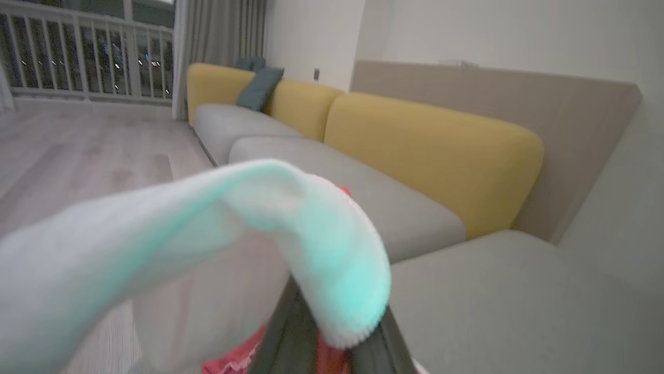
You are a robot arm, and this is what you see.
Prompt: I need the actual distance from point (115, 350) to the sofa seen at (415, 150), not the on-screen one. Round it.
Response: The distance is about 4 ft.

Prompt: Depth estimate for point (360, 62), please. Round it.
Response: Its depth is about 6 ft.

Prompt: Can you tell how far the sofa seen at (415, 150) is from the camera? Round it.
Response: Depth: 4 ft.

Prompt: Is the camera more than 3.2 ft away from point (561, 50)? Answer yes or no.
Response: yes

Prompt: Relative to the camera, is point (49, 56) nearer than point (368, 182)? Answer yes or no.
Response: no

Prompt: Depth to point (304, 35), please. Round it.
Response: Roughly 9 ft.

